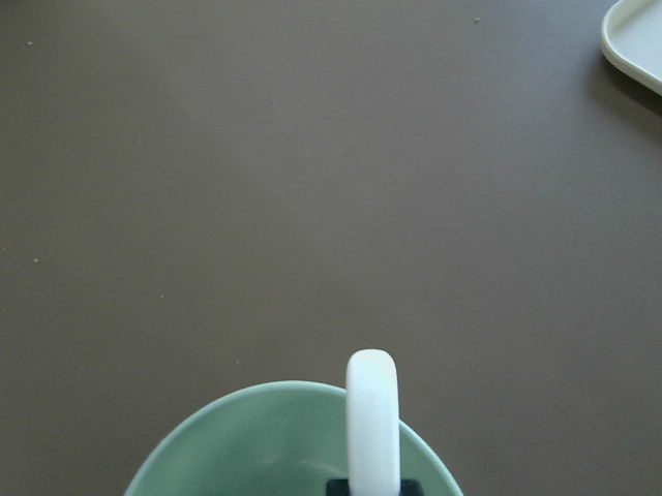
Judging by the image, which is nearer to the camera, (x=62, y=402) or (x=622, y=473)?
(x=622, y=473)

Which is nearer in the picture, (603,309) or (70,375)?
(603,309)

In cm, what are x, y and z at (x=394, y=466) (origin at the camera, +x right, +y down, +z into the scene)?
(1.6, 5.8, 12.5)

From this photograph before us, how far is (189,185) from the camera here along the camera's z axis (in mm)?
309

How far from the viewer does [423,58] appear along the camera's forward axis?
31.9cm

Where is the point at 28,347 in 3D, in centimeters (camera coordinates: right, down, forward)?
(-17.8, 5.9, 27.9)

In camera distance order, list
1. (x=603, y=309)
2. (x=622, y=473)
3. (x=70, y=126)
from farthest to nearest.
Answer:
1. (x=70, y=126)
2. (x=603, y=309)
3. (x=622, y=473)

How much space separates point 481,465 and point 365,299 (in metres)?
0.094

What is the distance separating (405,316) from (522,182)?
3.98 inches

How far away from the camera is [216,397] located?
246 millimetres

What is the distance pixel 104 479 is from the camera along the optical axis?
9.36 inches

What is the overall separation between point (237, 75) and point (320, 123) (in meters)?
0.081

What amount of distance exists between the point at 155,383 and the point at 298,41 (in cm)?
25.1

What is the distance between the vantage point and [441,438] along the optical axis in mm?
218

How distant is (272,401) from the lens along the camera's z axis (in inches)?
7.86

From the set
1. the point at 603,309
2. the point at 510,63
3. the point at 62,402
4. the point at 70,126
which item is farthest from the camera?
the point at 70,126

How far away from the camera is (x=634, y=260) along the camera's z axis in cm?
23.6

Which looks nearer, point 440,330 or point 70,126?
point 440,330

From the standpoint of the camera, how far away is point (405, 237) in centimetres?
26.5

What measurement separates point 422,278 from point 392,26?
0.192 m

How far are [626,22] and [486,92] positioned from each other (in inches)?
3.74

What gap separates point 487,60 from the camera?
308 mm

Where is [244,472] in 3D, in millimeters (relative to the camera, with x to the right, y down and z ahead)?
(-38, 99, 209)
